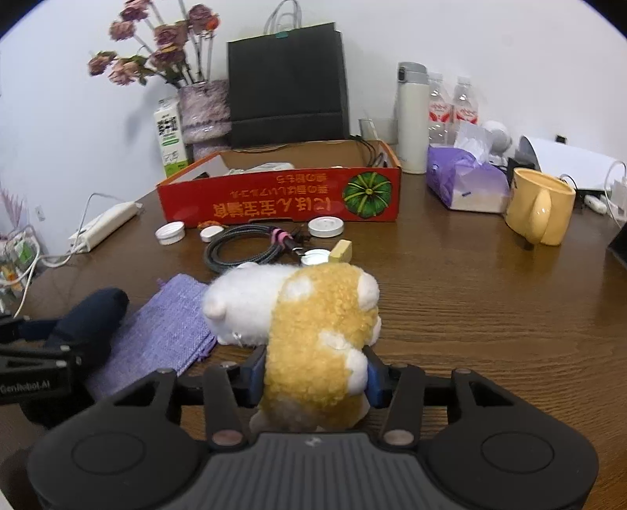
* **nearer to lens (point (289, 328) / point (226, 391)):** Point (226, 391).
* **point (381, 319) depth from viewpoint:** 21.4 cm.
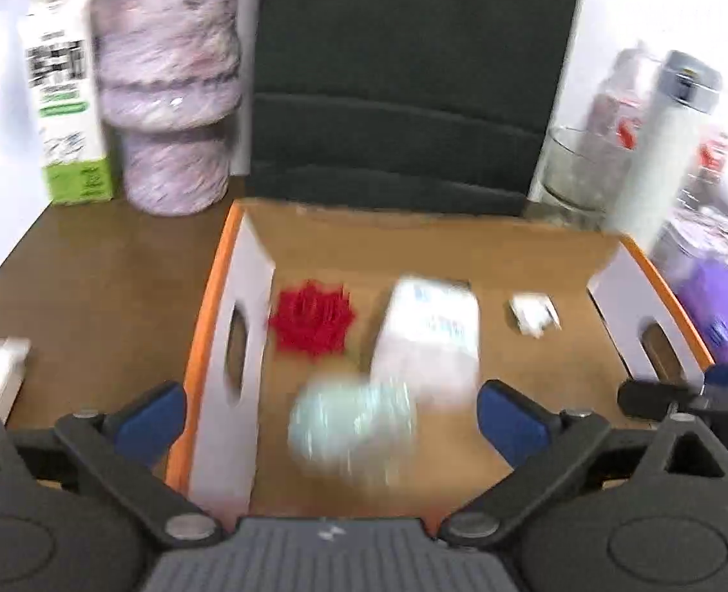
* **nearer to lens (point (57, 32) / point (560, 115)):** Point (57, 32).
* **point (39, 209) depth from viewpoint:** 54.6 cm.
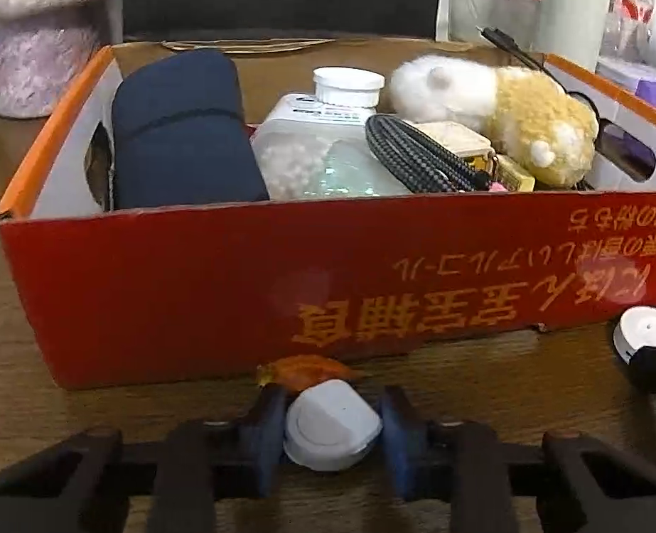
* **nearer to lens (point (120, 120) / point (468, 281)):** Point (468, 281).
* **point (559, 338) depth from viewpoint:** 20.6 cm.
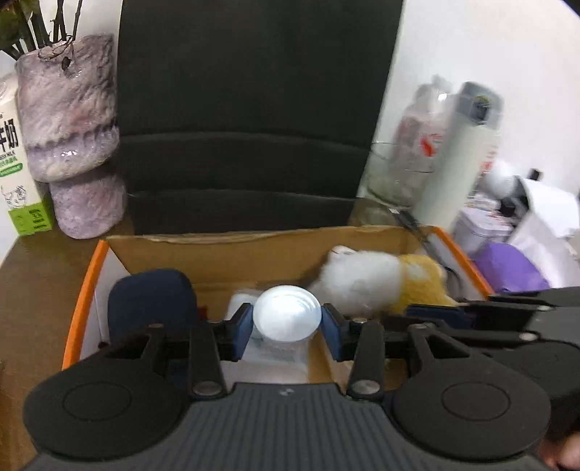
* **nearer to lens (point (433, 65) / point (275, 278)):** Point (275, 278).
* **point (403, 32) depth from viewpoint:** 25.8 cm.
